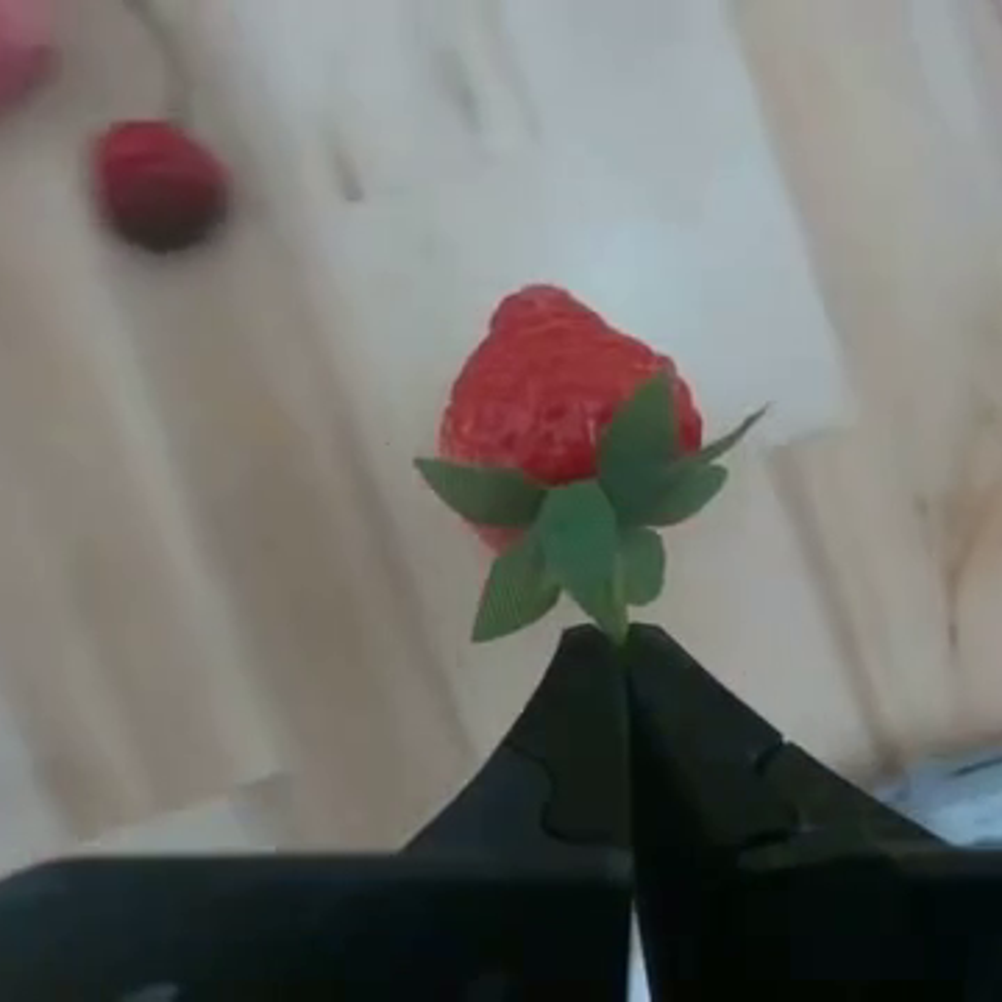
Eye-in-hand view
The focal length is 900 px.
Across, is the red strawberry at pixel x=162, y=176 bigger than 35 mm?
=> no
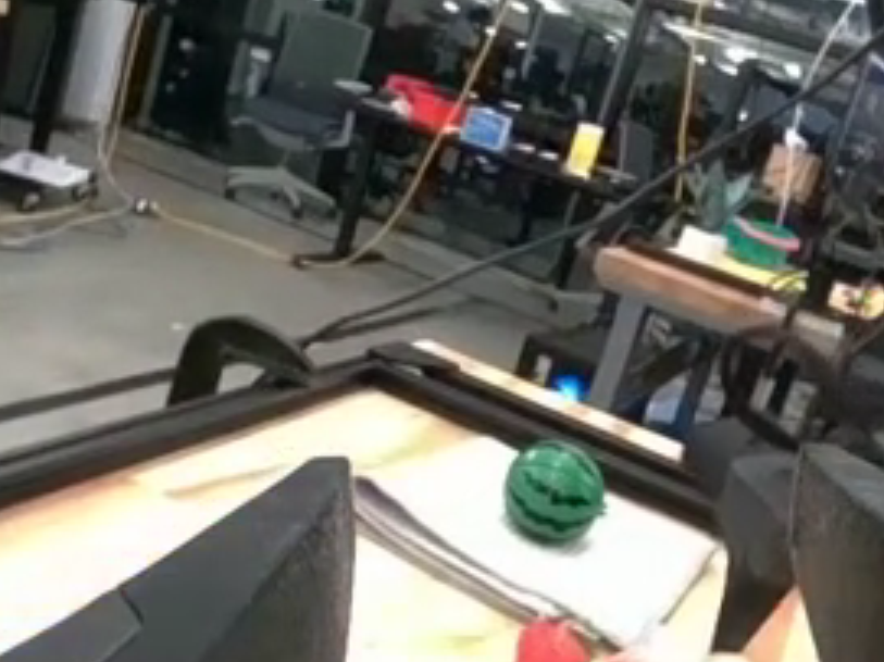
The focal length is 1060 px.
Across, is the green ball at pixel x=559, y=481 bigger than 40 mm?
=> yes
